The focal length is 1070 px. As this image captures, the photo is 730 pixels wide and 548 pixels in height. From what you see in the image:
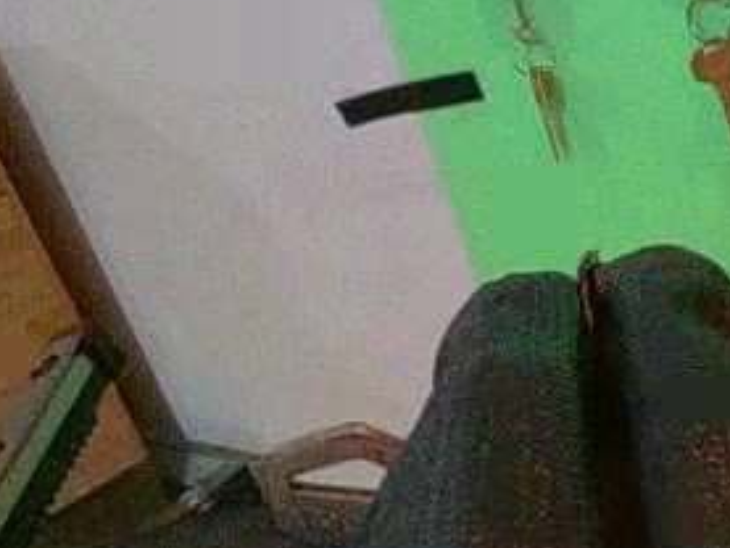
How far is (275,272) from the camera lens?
2.479 feet

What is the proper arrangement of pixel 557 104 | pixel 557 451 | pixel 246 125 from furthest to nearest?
pixel 246 125 → pixel 557 104 → pixel 557 451

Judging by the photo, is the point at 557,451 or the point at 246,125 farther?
the point at 246,125

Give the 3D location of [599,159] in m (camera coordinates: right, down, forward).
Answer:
(0.111, -0.054, 0.497)

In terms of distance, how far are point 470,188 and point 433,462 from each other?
0.506 m

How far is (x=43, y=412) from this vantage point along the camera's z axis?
7.20 inches

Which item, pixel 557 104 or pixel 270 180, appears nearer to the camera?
pixel 557 104

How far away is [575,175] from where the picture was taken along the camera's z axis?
1.681 ft

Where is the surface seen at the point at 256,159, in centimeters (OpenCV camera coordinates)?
(-6.9, -7.5, 70.4)

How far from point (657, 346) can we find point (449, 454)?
21 mm

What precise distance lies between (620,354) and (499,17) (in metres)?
0.438

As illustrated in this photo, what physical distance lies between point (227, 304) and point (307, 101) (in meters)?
0.229

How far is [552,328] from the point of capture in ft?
0.273

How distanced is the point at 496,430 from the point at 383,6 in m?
0.503

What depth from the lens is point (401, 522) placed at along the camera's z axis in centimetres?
6.5

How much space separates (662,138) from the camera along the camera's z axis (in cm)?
46.7

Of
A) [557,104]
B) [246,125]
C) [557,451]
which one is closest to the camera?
[557,451]

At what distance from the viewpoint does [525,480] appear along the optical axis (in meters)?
0.065

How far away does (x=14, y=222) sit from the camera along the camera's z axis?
879 millimetres

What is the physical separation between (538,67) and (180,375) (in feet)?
1.648

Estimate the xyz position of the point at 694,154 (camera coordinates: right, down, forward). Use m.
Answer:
(0.145, -0.053, 0.459)

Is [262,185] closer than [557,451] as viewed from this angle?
No

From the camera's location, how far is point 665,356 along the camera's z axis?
7.7cm
